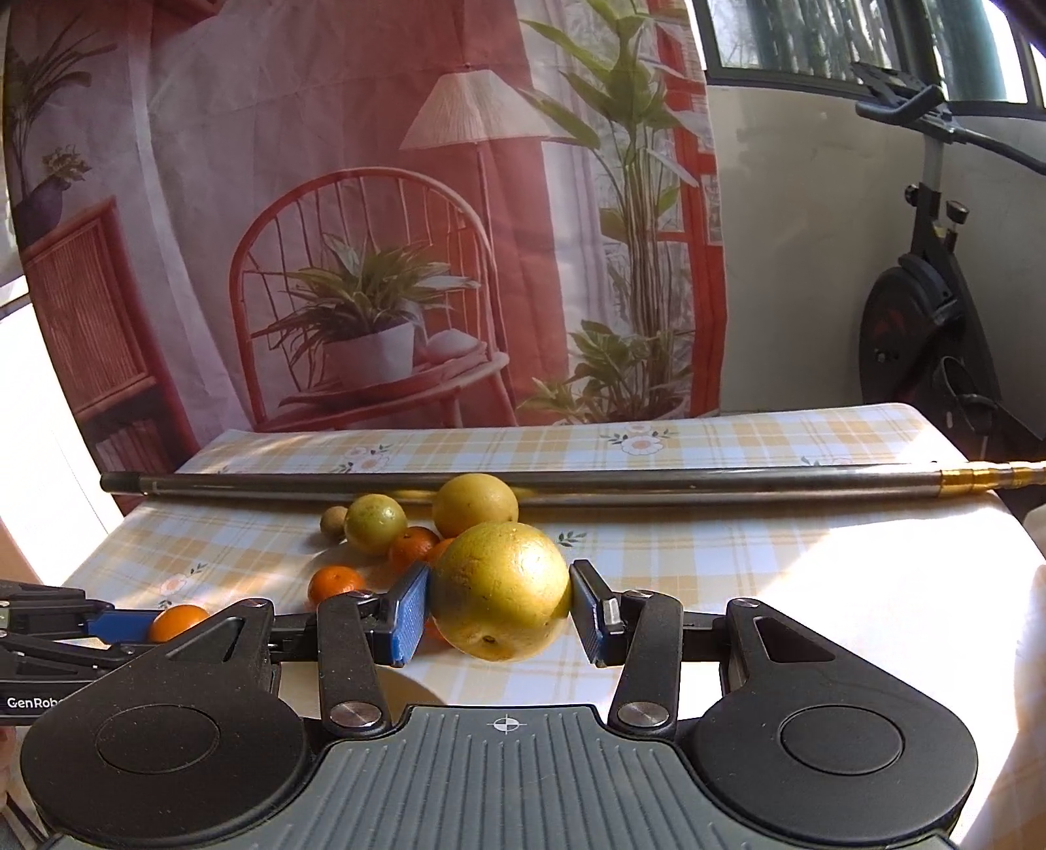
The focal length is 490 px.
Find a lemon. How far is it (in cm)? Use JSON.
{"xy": [376, 518], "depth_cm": 34.4}
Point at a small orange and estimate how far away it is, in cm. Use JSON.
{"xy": [332, 579], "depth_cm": 29.8}
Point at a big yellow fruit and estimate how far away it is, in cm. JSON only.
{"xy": [499, 588], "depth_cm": 11.5}
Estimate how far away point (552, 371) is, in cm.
86.2
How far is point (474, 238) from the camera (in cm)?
69.9
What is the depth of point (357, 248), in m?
0.642
